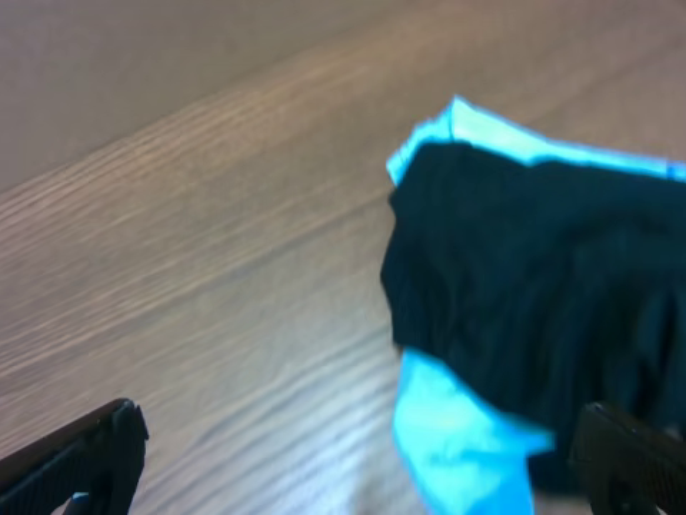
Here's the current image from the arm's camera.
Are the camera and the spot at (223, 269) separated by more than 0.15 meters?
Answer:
yes
